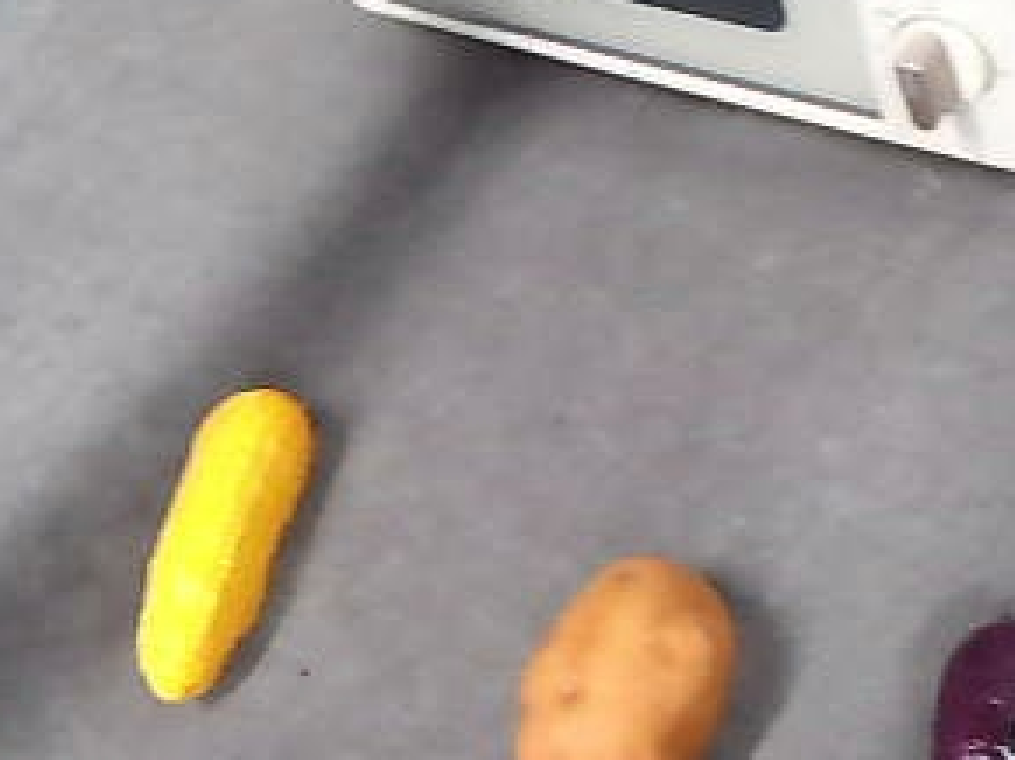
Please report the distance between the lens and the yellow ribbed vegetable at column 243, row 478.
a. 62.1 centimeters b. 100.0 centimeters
a.
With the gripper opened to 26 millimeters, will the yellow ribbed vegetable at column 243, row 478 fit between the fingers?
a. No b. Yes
a.
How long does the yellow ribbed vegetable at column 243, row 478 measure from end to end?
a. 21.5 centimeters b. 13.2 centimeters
b.
